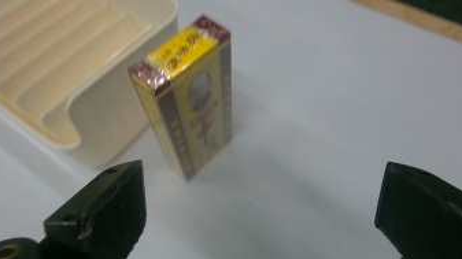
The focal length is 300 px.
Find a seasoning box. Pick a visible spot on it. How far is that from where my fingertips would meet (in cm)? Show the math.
Where the fingertips would meet: at (254, 181), depth: about 11.2 cm
Seasoning box: at (181, 77), depth: about 16.1 cm
Forward = object depth - fingertip depth = 16.1 - 11.2 = 4.9 cm
Right of the fingertips: about -3.6 cm
Down from the fingertips: about -5.4 cm
Total distance = sqrt(forward^2 + right^2 + down^2) = sqrt(4.9^2 + (-3.6)^2 + (-5.4)^2) = 8.1 cm
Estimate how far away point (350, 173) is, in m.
0.259
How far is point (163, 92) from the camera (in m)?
0.159
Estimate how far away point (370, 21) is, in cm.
34.5
